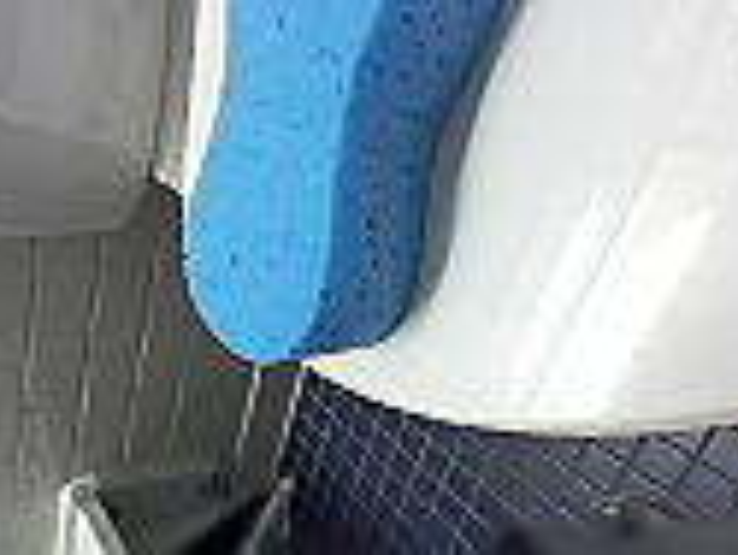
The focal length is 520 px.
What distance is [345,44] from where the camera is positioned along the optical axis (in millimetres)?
190

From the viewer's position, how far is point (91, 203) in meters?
0.477

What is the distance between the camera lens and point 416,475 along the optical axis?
2.824 feet

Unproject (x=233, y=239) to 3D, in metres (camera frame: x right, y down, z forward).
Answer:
(-0.065, -0.018, 0.246)

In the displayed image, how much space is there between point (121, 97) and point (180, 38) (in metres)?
0.069

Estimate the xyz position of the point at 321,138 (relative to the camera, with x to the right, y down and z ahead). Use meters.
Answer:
(-0.019, -0.054, 0.202)

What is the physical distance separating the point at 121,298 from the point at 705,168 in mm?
738

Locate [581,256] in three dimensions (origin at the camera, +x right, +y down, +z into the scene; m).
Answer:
(0.077, -0.007, 0.187)

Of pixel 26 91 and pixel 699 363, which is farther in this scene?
pixel 26 91

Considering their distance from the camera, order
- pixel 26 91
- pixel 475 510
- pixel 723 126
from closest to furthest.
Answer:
pixel 723 126 < pixel 26 91 < pixel 475 510

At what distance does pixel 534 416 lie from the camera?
19.7 centimetres

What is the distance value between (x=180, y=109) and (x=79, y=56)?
0.267ft

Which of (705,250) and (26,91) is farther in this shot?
(26,91)

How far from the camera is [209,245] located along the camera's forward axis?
25.9 cm

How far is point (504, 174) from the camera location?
0.209 meters

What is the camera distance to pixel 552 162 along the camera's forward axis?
0.195 metres

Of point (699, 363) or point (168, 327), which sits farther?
point (168, 327)

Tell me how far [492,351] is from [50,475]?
32.98 inches

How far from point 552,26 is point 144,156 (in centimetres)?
39.2

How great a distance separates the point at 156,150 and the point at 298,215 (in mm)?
320

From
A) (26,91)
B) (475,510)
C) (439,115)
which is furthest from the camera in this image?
(475,510)

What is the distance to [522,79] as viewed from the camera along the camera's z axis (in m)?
0.202

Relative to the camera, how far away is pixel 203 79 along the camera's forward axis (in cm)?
41.5
